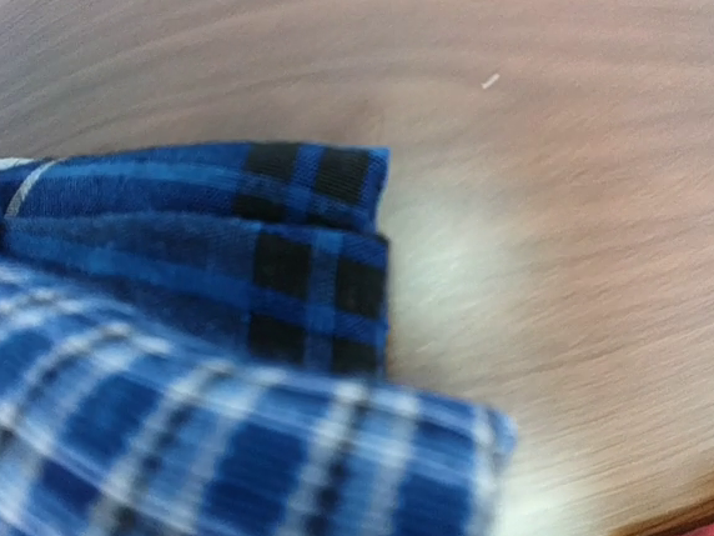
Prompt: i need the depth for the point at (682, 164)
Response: Approx. 4.4 inches.

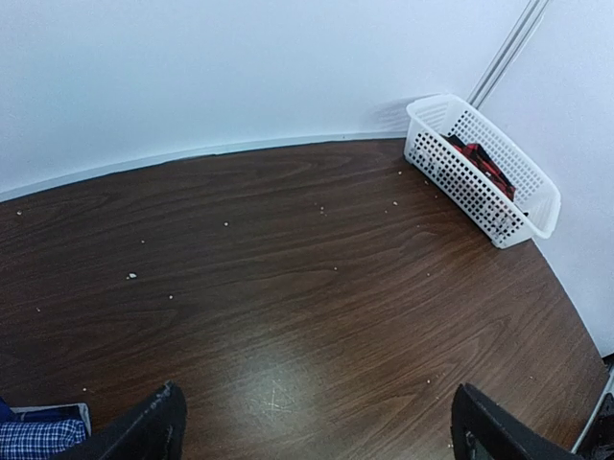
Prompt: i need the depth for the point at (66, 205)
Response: Approx. 13.8 inches.

